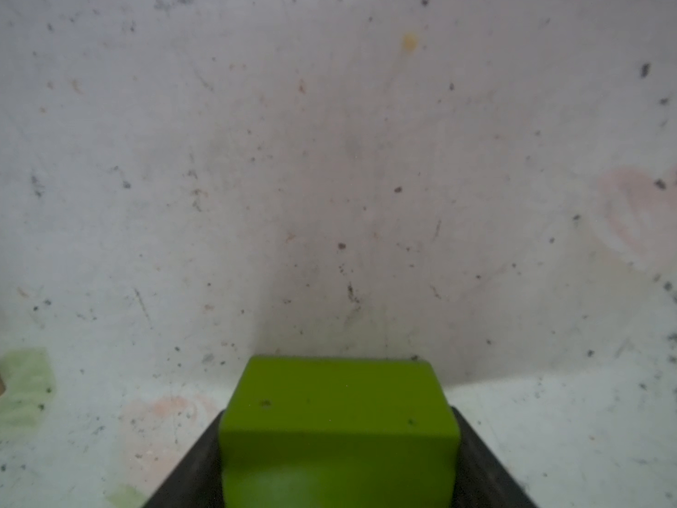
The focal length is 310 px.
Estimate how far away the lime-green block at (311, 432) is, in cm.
7.6
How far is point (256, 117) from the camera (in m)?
0.087
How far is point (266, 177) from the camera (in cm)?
9.1
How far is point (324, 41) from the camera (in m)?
0.083
